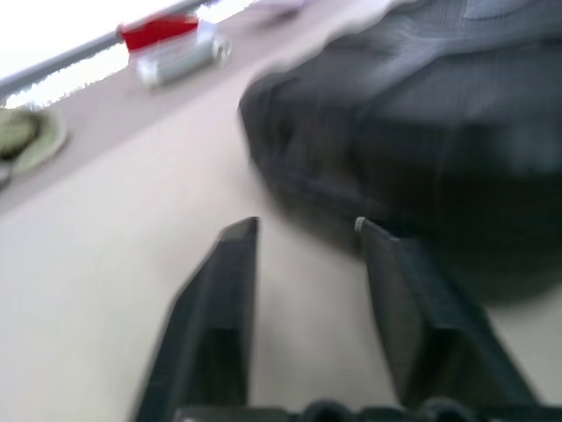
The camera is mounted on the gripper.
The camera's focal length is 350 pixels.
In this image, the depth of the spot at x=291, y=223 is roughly 15.7 centimetres.
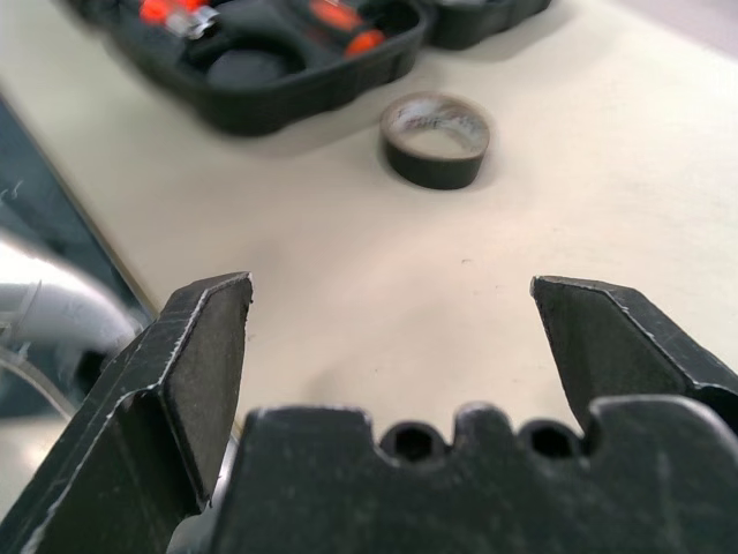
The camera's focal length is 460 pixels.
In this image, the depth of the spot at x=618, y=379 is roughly 7.3 centimetres.
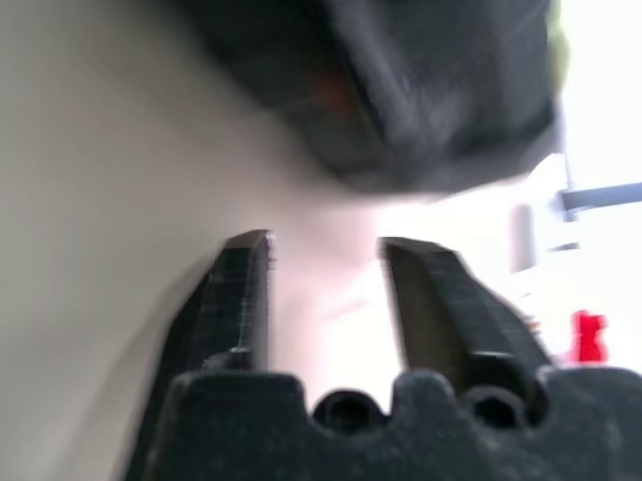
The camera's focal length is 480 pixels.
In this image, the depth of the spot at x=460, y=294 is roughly 7.9 centimetres.
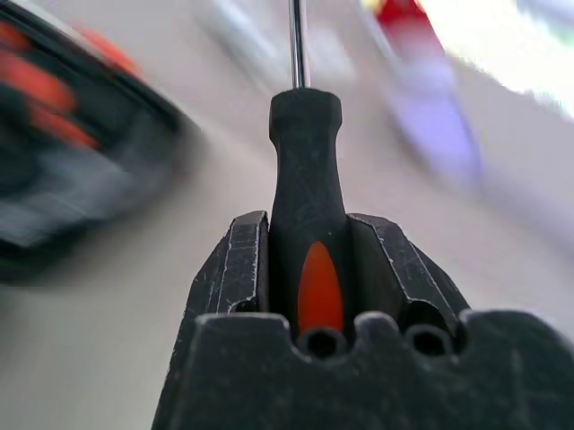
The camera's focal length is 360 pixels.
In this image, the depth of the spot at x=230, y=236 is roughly 8.4 centimetres.
